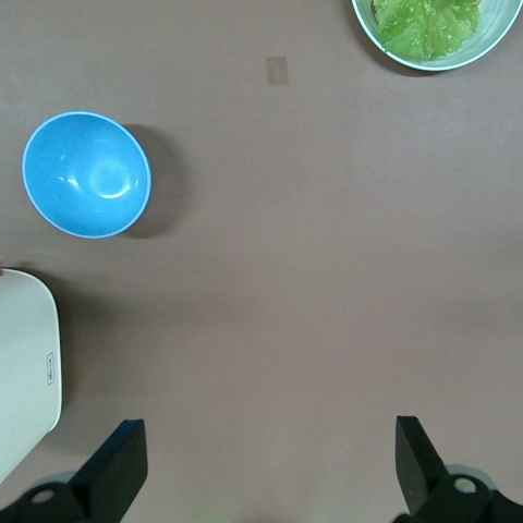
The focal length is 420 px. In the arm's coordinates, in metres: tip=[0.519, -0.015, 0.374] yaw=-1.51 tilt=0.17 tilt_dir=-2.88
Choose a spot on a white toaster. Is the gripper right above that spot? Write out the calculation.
White toaster: pixel (4, 362)
Going straight down, the gripper lands at: (280, 239)
Gap right in the image ≈ -0.289 m
Gap up in the image ≈ -0.100 m
Image right, in the arm's axes = (cos(yaw), sin(yaw)) = (cos(-1.51), sin(-1.51)) = (0.061, -0.998)
Image up, in the arm's axes = (-sin(yaw), cos(yaw)) = (0.998, 0.061)
Move = gap right * image right + gap up * image up = -0.289 * (0.061, -0.998) + (-0.100) * (0.998, 0.061) = (-0.117, 0.282) m
Target = tip + move = (0.519, -0.015) + (-0.117, 0.282) = (0.402, 0.267) m
Length of the move = sqrt((-0.117)^2 + 0.282^2) = 0.305 m
Lined up (within 0.02 m)? 0.305 >= 0.02, so no
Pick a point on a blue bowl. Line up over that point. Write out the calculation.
Blue bowl: pixel (86, 173)
Going straight down, the gripper lands at: (280, 239)
Gap right in the image ≈ -0.227 m
Gap up in the image ≈ 0.086 m
Image right, in the arm's axes = (cos(yaw), sin(yaw)) = (cos(-1.51), sin(-1.51)) = (0.061, -0.998)
Image up, in the arm's axes = (-sin(yaw), cos(yaw)) = (0.998, 0.061)
Move = gap right * image right + gap up * image up = -0.227 * (0.061, -0.998) + 0.086 * (0.998, 0.061) = (0.072, 0.232) m
Target = tip + move = (0.519, -0.015) + (0.072, 0.232) = (0.591, 0.217) m
Length of the move = sqrt(0.072^2 + 0.232^2) = 0.243 m
Lined up before moving (within 0.02 m)? 0.243 >= 0.02, so no
